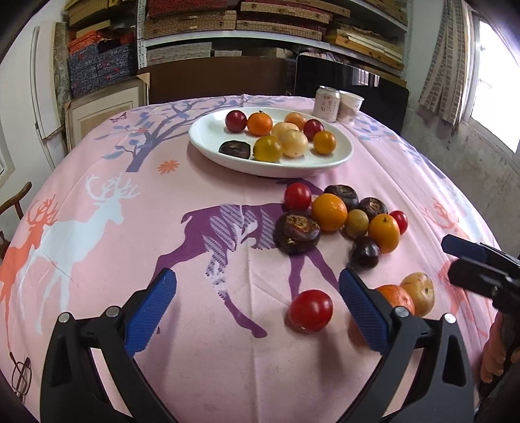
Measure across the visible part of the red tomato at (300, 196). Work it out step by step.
Actual size ~ 2.7 cm
Edges: (284, 196), (311, 196)
Size in the image = 311 - 284 = 27 px
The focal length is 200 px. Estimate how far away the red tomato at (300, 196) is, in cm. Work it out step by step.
Depth = focal length * actual size / size in the image = 200 * 2.7 / 27 = 20.0 cm
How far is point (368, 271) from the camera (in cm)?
16.0
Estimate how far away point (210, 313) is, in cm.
12.9
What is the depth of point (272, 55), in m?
0.94
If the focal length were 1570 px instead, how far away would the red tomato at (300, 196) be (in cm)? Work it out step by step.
Depth = focal length * actual size / size in the image = 1570 * 2.7 / 27 = 157.0 cm
